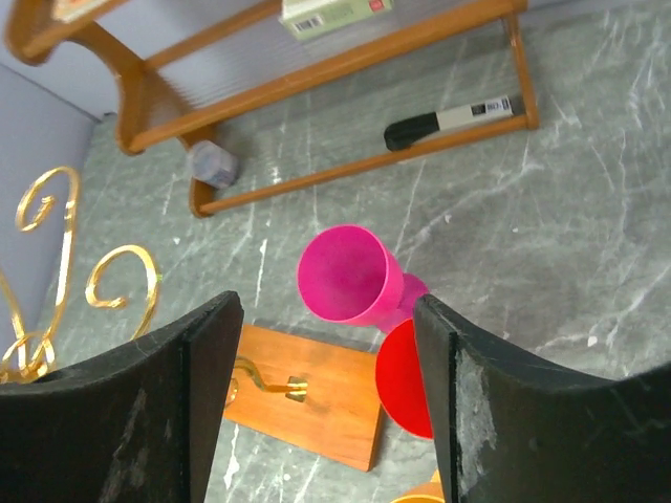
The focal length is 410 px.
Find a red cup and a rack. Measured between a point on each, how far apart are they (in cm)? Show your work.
Red cup: at (399, 383), depth ≈ 31.9 cm
Rack: at (34, 34), depth ≈ 43.1 cm
Difference across the image ≈ 49.6 cm
Depth difference = 43.1 - 31.9 = 11.2 cm
Total distance = sqrt(difference across the image^2 + depth difference^2) = sqrt(49.6^2 + 11.2^2) = 50.8 cm
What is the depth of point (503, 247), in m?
0.450
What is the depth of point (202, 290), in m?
0.618
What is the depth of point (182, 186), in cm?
70.3
